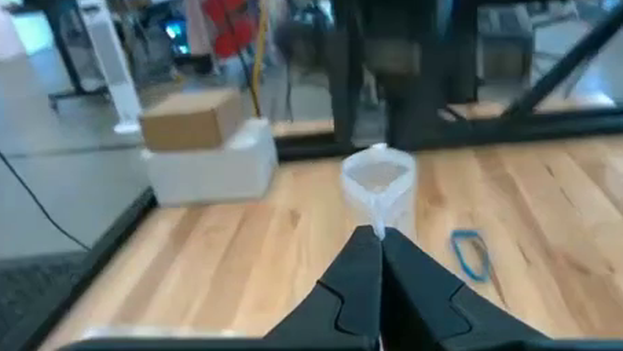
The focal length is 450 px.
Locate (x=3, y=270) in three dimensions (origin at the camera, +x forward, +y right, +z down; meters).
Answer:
(0.849, -0.566, 0.175)

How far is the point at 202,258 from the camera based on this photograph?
1.711ft

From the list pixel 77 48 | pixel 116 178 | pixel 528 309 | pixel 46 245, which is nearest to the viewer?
pixel 528 309

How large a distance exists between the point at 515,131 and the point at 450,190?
17.2 cm

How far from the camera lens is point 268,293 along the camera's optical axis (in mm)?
447

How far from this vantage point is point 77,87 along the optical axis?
398.7cm

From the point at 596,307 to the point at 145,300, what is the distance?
16.78 inches

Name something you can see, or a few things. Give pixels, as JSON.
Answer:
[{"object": "clear film", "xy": [378, 183]}]

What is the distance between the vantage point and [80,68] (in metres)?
3.945

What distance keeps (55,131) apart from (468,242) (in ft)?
12.777

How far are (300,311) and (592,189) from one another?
0.560 m

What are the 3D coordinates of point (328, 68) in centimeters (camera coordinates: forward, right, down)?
(32.5, 1.3, -7.8)

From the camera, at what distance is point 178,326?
0.426m

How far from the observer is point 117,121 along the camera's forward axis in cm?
361.6

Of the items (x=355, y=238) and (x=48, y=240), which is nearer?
(x=355, y=238)

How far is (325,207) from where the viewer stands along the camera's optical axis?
0.577m

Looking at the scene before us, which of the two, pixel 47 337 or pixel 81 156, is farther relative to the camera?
pixel 81 156

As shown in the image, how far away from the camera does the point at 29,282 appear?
802 millimetres
